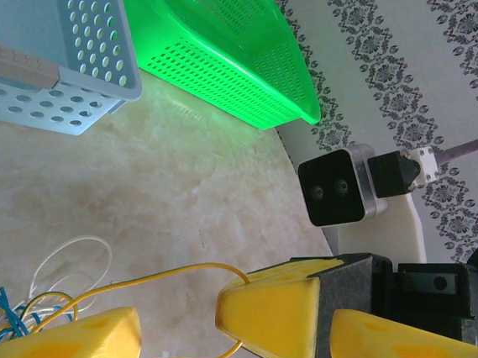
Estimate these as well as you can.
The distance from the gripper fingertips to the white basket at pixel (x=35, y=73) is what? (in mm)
184 millimeters.

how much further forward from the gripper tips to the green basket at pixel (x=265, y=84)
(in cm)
36.3 centimeters.

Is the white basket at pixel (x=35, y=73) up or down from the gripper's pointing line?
Up.

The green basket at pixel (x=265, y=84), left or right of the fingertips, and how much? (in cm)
3.7 centimeters to the right.

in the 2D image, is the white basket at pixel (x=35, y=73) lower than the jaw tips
No.

